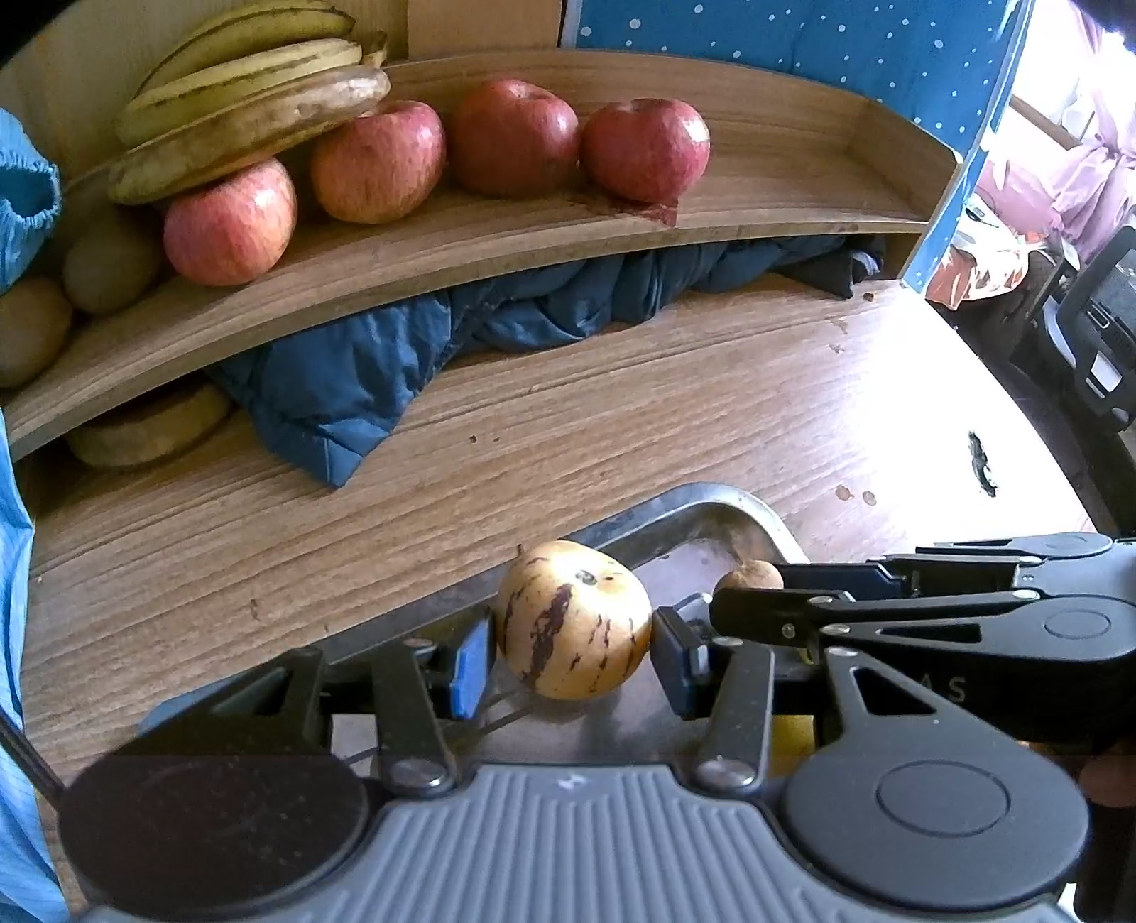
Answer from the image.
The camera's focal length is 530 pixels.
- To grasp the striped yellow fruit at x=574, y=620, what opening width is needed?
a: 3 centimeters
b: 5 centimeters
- b
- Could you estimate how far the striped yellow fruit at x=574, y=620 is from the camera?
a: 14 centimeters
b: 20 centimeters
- a
